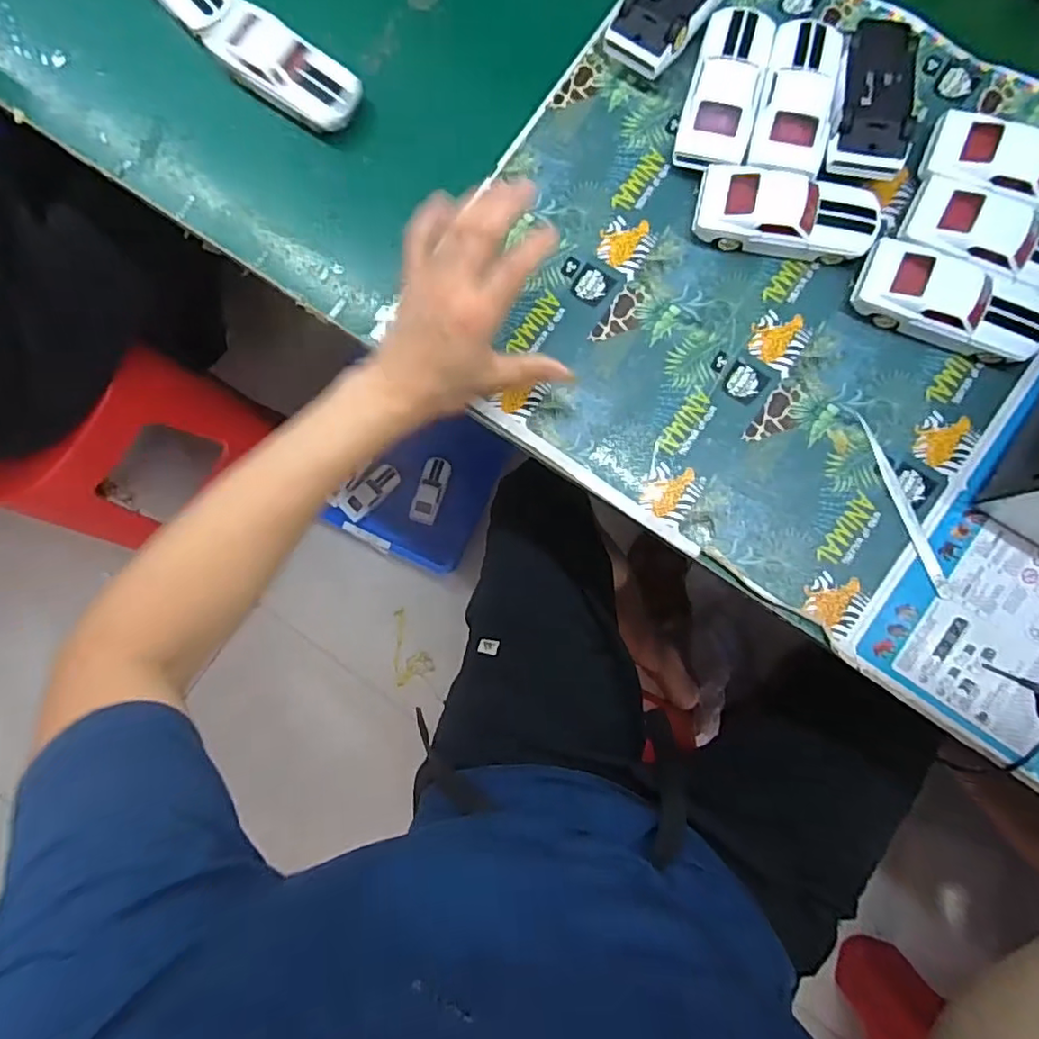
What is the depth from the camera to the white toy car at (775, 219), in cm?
44.9
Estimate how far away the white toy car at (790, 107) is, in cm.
45.9
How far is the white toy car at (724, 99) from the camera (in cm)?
46.4
